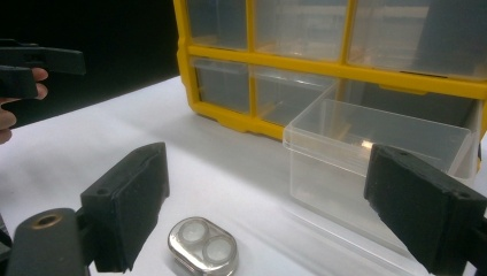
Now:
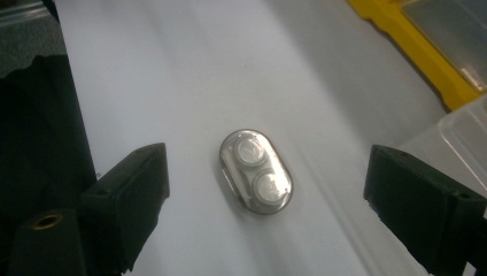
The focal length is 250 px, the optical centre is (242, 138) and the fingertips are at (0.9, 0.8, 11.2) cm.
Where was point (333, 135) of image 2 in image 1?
[255, 201]
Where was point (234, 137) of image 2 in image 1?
[177, 228]
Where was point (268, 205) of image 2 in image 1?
[221, 266]
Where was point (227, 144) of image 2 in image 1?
[173, 235]
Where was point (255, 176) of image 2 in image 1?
[203, 247]
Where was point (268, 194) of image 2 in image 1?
[218, 255]
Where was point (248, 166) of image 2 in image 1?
[195, 243]
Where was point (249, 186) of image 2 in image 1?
[201, 258]
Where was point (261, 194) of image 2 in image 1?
[212, 258]
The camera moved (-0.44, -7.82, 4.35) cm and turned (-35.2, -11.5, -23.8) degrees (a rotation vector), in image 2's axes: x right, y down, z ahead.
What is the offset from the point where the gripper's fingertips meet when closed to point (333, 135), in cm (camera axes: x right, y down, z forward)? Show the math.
Same point in image 1: (255, 201)
Lens distortion: small
Corrected for the turn = (255, 201) rotated by (35.2, 11.5, 23.8) degrees = (313, 57)
Parallax in y = 57 - 135 = -78 px
Pixels from centre = 57 - 138 = -81 px
Depth = (focal length · move down - pixels from centre · move ahead) / parallax = (250 · (-7.82) - (-81) · 4.35) / (-78) = (-1955 - (-352.35)) / (-78) = -1602.65 / (-78) = 20.5 cm
Right of the camera = (x - centre x) · depth / focal length = (333 - 242) · 20.5 / 250 = 7.5 cm
Down from the camera = (y - centre y) · depth / focal length = (135 - 138) · 20.5 / 250 = -0.2 cm
From the fingertips = (right, down, depth) - fingertips = (7.5, -0.2, 20.5) - (0.9, 0.8, 11.2) = (6.6, -1.0, 9.3) cm
Between the fingers? no
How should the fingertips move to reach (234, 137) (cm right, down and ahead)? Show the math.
Same point in image 1: (177, 228)
Lens distortion: small
Corrected for the turn = (177, 228) rotated by (35.2, 11.5, 23.8) degrees = (231, 50)
Parallax in y = 50 - 137 = -87 px
Pixels from centre = 50 - 138 = -88 px
Depth = (focal length · move down - pixels from centre · move ahead) / parallax = (250 · (-7.82) - (-88) · 4.35) / (-87) = (-1955 - (-382.8)) / (-87) = -1572.2 / (-87) = 18.1 cm
Right of the camera = (x - centre x) · depth / focal length = (234 - 242) · 18.1 / 250 = -0.6 cm
Down from the camera = (y - centre y) · depth / focal length = (137 - 138) · 18.1 / 250 = -0.1 cm
From the fingertips = (right, down, depth) - fingertips = (-0.6, -0.1, 18.1) - (0.9, 0.8, 11.2) = (-1.5, -0.9, 6.9) cm
Between the fingers? no
